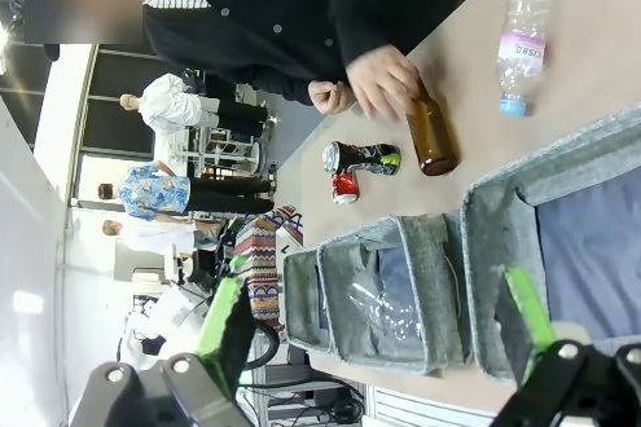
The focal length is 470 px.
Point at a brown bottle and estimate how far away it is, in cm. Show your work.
Location: (430, 132)
Endpoints: (417, 98), (442, 174)
Span in the image = √((442 − 417)² + (174 − 98)²) = 80 px
Actual span ≈ 12.1 cm
Depth = focal length × actual span ÷ span in the image = 470 × 12.1 ÷ 80 = 71.1 cm
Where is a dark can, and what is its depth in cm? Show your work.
Location: (343, 158)
Endpoints: (322, 157), (400, 159)
Span in the image = √((400 − 322)² + (159 − 157)²) = 78 px
Actual span ≈ 13.8 cm
Depth = focal length × actual span ÷ span in the image = 470 × 13.8 ÷ 78 = 83.2 cm
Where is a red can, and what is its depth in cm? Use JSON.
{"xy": [346, 190], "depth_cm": 96.2}
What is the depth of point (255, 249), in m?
2.256
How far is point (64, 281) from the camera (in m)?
4.675
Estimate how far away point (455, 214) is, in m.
0.665
